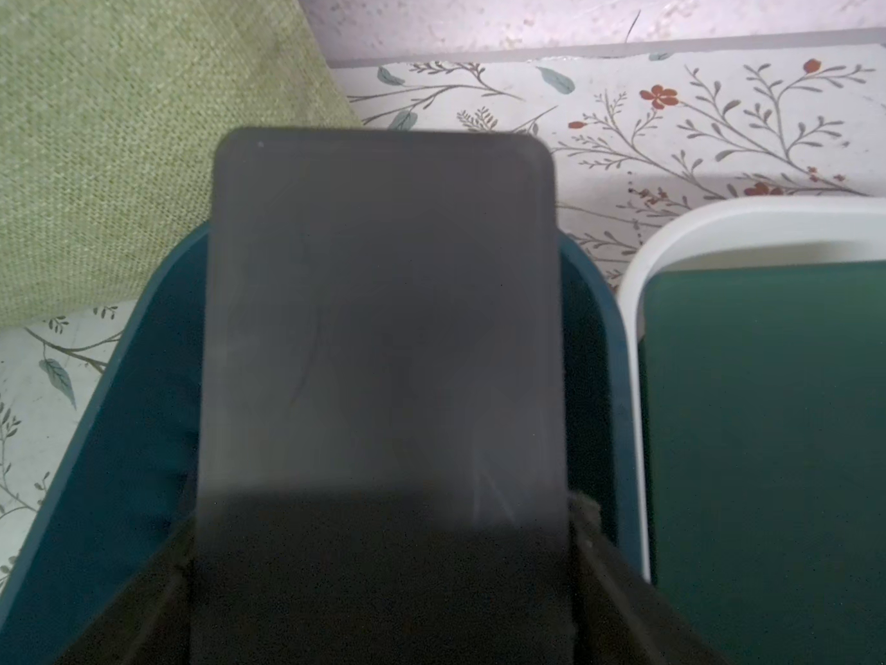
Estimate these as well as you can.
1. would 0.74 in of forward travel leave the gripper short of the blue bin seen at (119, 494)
Yes.
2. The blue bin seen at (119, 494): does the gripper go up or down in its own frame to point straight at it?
Down.
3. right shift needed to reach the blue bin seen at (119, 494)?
No.
